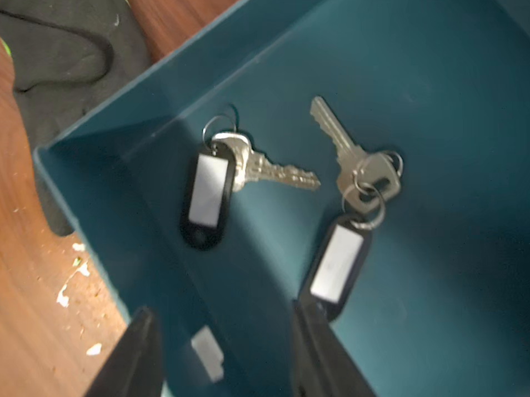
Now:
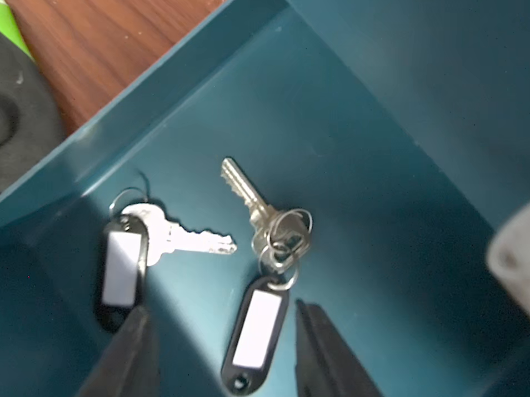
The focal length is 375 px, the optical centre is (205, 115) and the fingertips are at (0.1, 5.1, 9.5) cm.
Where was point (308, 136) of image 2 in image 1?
[406, 81]
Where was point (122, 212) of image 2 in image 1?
[212, 138]
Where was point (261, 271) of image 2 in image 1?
[345, 209]
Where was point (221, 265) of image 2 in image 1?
[305, 198]
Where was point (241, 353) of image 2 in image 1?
[319, 286]
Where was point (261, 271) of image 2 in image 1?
[345, 209]
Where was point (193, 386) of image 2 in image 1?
[270, 312]
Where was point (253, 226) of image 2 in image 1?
[339, 164]
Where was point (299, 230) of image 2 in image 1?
[387, 173]
